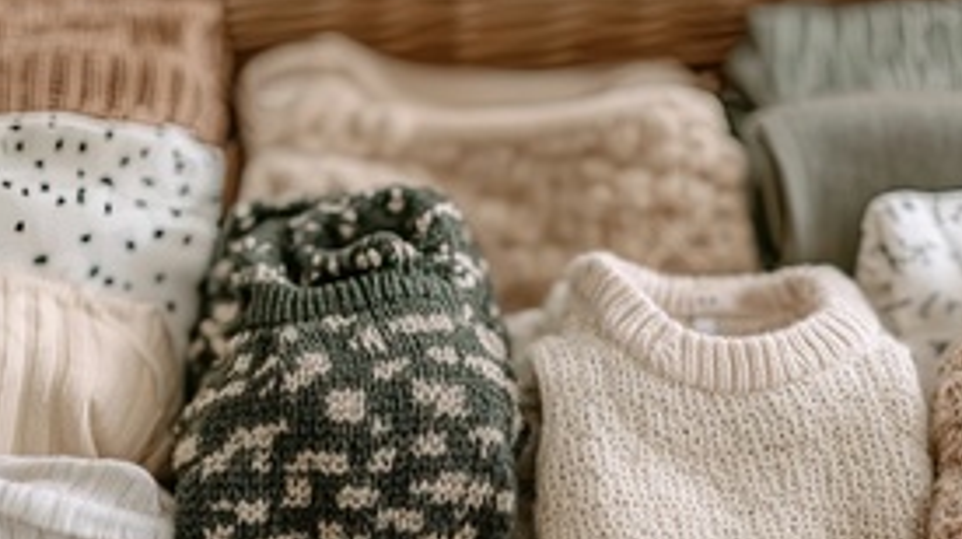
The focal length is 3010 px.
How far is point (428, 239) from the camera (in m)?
0.951
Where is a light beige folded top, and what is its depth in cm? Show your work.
Location: (508, 155)
Edge pixels: (239, 103), (746, 201)
Span in pixels = √((746 - 239)² + (201 - 103)²) = 516 px
Real span ≈ 18.0 cm
Depth = focal length · real span / span in pixels = 3010 · 18.0 / 516 = 105.0 cm
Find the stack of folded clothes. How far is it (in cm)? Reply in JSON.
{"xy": [22, 295], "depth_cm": 95.8}
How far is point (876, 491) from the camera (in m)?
0.921
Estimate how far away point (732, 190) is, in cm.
102.7
